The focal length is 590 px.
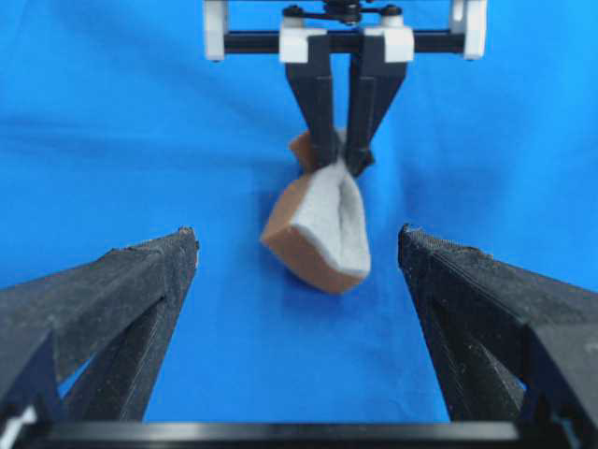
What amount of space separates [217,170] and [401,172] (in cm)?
11.3

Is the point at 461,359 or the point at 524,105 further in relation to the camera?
the point at 524,105

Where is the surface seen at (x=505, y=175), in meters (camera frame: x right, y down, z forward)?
(0.135, -0.028, 0.369)

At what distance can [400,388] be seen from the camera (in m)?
0.299

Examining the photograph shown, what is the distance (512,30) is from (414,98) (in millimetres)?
108

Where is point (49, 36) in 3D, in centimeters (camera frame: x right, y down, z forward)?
(-16.8, -13.0, 41.8)

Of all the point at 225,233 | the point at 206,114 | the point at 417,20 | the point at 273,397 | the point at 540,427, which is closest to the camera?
the point at 540,427

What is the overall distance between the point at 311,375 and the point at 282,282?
0.054m

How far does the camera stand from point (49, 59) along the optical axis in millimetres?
406

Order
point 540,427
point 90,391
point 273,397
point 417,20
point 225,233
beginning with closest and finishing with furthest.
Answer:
point 540,427 → point 90,391 → point 273,397 → point 225,233 → point 417,20

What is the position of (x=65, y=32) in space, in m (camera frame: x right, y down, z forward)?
(-0.158, -0.134, 0.420)

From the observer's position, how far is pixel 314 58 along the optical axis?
0.255 meters

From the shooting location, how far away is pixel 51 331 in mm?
92

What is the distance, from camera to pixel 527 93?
406mm

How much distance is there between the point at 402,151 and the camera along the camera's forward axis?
1.235 ft

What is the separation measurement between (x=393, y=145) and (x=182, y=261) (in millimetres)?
251

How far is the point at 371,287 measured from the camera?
0.327 metres

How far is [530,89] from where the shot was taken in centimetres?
40.8

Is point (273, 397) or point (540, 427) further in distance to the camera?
point (273, 397)

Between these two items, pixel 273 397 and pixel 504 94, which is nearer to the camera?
pixel 273 397

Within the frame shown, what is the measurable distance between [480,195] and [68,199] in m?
0.246

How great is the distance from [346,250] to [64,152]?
191 millimetres

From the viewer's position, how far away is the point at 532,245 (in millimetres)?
344
